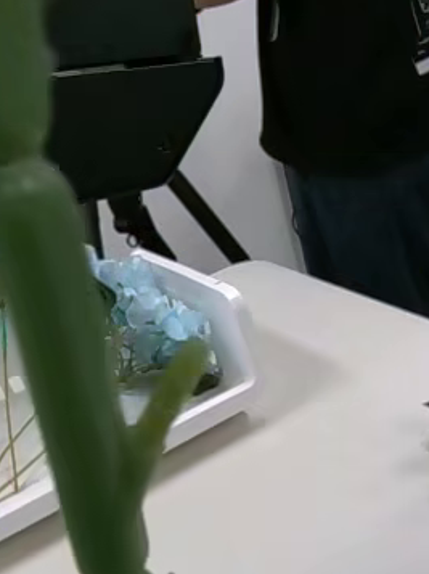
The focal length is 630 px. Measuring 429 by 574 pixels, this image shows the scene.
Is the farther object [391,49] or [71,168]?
[391,49]

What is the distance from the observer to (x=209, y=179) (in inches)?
88.75

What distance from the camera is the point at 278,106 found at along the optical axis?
1.127m

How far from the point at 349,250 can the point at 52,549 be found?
0.813 meters

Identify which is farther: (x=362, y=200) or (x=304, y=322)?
(x=362, y=200)

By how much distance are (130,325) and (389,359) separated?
263 mm

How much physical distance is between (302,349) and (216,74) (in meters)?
0.610

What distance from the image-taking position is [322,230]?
122.6 cm

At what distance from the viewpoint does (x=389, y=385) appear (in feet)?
1.966

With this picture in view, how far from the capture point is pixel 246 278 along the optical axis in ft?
3.095

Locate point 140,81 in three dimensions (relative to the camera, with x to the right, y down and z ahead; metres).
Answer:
(-0.011, -0.031, 0.097)

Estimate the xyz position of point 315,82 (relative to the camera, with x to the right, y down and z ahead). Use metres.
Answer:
(0.159, -0.323, 1.033)

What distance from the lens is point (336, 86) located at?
1018 mm

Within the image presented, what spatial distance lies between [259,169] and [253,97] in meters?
0.250

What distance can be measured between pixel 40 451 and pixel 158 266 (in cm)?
23.8

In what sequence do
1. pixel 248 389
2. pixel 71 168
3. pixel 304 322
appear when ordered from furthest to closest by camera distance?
pixel 304 322, pixel 248 389, pixel 71 168

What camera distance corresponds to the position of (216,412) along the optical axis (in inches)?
22.47

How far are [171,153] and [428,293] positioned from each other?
1.111 metres

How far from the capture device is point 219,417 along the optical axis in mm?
576

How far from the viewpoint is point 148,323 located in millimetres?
635

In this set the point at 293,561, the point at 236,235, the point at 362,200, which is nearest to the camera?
the point at 293,561

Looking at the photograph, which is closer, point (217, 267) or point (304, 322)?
point (304, 322)

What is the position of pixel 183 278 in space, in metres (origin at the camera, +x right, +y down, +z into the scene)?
(-0.032, -0.008, 0.660)
